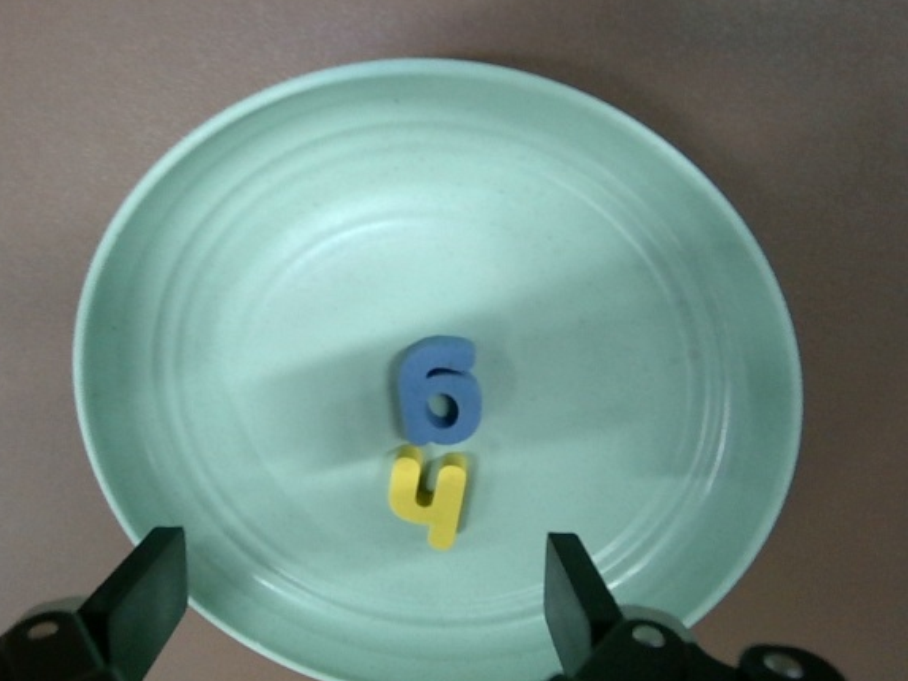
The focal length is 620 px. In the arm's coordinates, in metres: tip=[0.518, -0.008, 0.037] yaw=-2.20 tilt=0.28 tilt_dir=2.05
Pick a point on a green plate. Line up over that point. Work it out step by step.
Green plate: at (363, 209)
Spot straight below the gripper: (386, 492)
Gap right in the picture ≈ -0.005 m
Gap up in the picture ≈ 0.088 m
Picture right, in the arm's axes = (cos(yaw), sin(yaw)) = (cos(-2.20), sin(-2.20)) = (-0.589, -0.808)
Picture up, in the arm's axes = (-sin(yaw), cos(yaw)) = (0.808, -0.589)
Move = gap right · picture right + gap up · picture up = -0.005 · (-0.589, -0.808) + 0.088 · (0.808, -0.589) = (0.074, -0.048) m
Target = tip + move = (0.518, -0.008) + (0.074, -0.048) = (0.592, -0.056) m
Length of the move = √(0.074² + (-0.048)²) = 0.088 m
Lined up before moving (within 0.02 m)? 0.088 ≥ 0.02, so no
